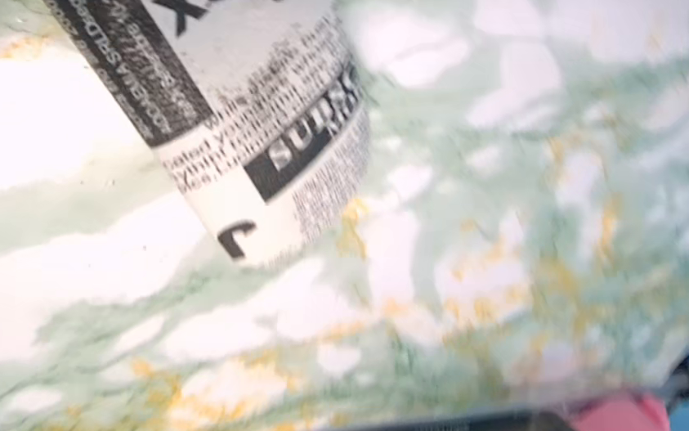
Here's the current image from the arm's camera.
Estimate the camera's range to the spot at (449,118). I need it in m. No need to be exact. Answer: 0.22 m
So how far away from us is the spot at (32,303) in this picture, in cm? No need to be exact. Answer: 17 cm
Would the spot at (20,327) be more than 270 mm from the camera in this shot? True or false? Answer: False
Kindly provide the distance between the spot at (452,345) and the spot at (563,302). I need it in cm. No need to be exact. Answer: 8 cm
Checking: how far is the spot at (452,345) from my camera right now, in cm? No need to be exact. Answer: 33 cm
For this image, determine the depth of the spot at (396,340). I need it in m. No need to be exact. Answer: 0.30 m
